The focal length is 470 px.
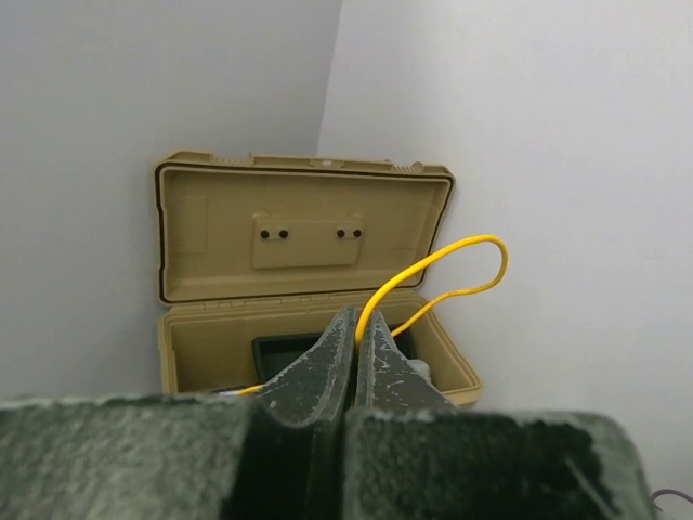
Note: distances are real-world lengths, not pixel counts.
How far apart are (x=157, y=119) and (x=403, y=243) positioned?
0.436m

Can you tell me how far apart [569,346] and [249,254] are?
536 mm

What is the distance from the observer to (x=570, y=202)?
0.660m

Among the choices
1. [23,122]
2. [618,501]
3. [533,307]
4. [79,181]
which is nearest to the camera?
[618,501]

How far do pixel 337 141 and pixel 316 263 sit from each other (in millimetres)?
236

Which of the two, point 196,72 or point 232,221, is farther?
point 232,221

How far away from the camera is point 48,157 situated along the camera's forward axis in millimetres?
497

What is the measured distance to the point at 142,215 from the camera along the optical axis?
2.056 ft

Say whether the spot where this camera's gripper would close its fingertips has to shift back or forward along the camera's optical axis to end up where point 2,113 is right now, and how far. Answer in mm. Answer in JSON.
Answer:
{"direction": "forward", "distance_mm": 299}

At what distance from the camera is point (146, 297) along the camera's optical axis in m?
0.692

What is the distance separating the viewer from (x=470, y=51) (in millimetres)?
671

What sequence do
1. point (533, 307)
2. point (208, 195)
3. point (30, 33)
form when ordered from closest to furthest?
point (30, 33) → point (208, 195) → point (533, 307)

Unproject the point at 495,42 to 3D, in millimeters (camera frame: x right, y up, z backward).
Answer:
(211, 307, -645)

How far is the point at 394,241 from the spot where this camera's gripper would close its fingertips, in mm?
677

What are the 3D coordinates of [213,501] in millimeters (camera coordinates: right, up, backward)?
(-9, -16, -32)

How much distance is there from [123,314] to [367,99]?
19.90 inches

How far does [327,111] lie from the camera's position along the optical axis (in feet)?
2.770

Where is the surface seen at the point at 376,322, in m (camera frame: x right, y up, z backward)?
(0.008, -0.017, -0.127)

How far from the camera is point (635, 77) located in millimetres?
554

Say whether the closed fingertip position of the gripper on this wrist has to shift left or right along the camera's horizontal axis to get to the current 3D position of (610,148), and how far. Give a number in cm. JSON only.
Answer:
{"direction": "right", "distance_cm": 35.0}

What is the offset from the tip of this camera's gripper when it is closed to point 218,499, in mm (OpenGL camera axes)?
(-15, 2, 117)

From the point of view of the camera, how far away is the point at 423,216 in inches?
31.63

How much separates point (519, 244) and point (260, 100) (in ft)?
1.503

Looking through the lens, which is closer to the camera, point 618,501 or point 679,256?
point 618,501

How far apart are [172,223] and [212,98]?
0.178m

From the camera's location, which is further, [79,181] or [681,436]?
[681,436]

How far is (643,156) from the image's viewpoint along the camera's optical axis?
22.82 inches
